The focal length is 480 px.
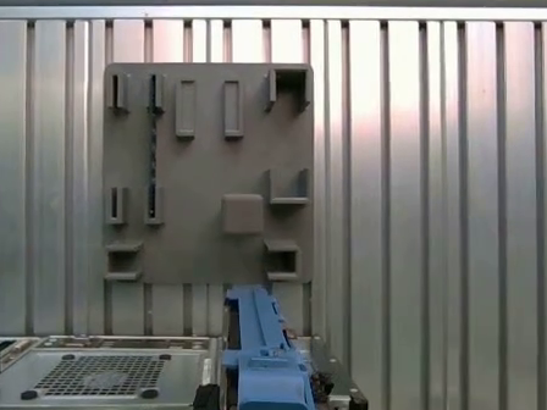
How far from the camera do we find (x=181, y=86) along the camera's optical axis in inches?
17.95

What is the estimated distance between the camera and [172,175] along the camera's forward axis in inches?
18.33

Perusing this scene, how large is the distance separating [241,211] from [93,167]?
0.205 m

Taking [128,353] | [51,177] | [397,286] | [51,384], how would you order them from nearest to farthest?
[51,384] < [128,353] < [51,177] < [397,286]

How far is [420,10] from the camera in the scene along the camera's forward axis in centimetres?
50.0

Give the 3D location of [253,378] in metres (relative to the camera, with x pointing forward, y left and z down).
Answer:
(0.128, 0.005, 0.046)

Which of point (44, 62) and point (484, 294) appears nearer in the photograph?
point (44, 62)

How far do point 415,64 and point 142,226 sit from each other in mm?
318

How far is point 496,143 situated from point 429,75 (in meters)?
0.097

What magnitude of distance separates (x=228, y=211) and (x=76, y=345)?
20.8 cm

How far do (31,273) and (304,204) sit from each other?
0.917 ft

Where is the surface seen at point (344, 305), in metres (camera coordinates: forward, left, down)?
(0.490, -0.071, 0.101)

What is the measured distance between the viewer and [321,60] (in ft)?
1.607

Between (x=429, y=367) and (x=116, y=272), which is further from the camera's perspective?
(x=429, y=367)

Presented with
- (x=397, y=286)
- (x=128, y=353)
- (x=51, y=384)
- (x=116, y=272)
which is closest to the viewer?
(x=51, y=384)

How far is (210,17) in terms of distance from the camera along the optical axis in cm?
47.8

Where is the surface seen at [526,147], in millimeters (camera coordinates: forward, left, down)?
(509, -256, -59)

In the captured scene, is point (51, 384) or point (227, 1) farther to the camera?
point (227, 1)

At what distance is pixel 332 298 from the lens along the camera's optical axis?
489 millimetres

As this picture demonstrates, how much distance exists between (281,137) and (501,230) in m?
0.242

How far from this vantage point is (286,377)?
5.07 inches

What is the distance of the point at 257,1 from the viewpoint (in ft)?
1.585

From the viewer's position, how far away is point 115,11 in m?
0.469
